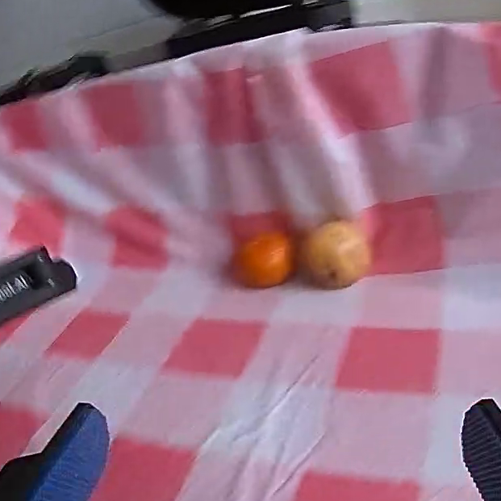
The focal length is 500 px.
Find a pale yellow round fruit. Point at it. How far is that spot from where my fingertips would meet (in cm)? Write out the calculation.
Where the fingertips would meet: at (293, 414), depth ≈ 12.9 cm
Pale yellow round fruit: at (336, 249), depth ≈ 33.5 cm
Forward = object depth - fingertip depth = 33.5 - 12.9 = 20.6 cm
Right of the fingertips ≈ 3.1 cm
Down from the fingertips ≈ -5.5 cm
Distance = √(forward² + right² + down²) = √(20.6² + 3.1² + (-5.5)²) = 21.5 cm
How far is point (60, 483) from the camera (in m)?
0.084
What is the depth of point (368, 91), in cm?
30.2
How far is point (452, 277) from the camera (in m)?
0.328
